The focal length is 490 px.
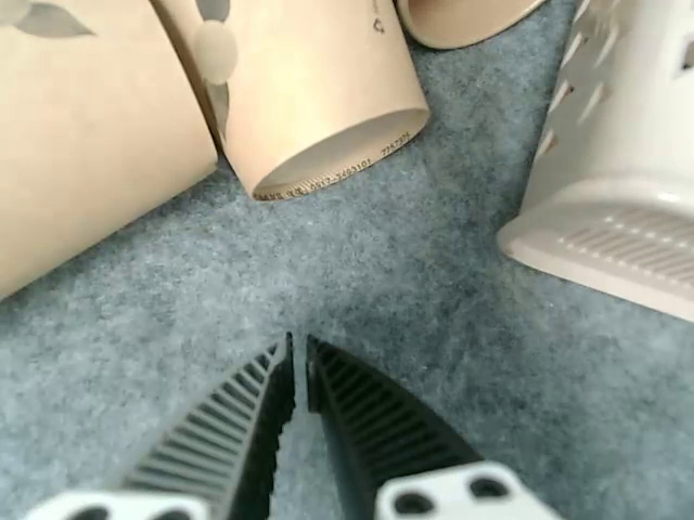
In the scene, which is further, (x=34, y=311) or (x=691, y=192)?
(x=34, y=311)

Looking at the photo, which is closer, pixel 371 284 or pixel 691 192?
pixel 691 192

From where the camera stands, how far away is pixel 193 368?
0.162 metres

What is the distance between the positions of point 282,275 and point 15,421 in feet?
0.315

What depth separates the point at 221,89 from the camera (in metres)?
0.138

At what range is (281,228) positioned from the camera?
0.564 ft

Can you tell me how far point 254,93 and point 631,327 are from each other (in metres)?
0.147

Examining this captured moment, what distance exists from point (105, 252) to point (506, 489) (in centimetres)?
14.6

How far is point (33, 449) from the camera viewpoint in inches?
6.10

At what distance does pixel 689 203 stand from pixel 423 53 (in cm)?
11.5

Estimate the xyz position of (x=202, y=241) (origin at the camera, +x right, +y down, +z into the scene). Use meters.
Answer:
(-0.050, -0.006, 0.169)

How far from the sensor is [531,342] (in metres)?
0.169

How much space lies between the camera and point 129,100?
0.410 feet

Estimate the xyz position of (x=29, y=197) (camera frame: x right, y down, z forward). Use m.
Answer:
(-0.077, -0.015, 0.120)

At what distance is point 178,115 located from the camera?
135mm

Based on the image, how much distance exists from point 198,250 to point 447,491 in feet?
0.403

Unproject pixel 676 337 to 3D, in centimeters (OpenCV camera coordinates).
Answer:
(11.6, 2.8, 17.2)

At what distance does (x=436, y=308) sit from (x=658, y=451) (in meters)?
0.088

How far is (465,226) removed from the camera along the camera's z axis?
0.176m

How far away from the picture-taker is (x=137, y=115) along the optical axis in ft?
0.419
